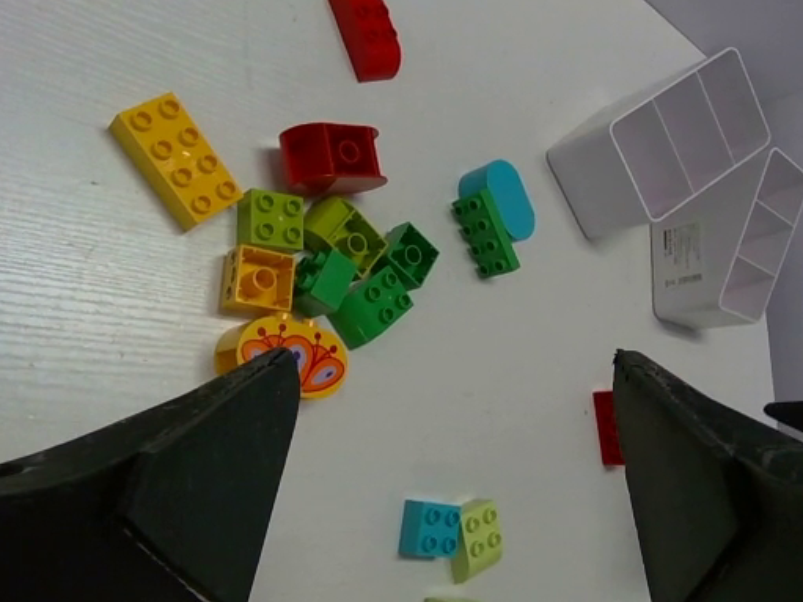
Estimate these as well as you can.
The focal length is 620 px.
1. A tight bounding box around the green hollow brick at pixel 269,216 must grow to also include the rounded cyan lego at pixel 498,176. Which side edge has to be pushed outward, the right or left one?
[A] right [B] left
A
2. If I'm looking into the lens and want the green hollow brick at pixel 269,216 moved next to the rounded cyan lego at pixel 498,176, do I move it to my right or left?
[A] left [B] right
A
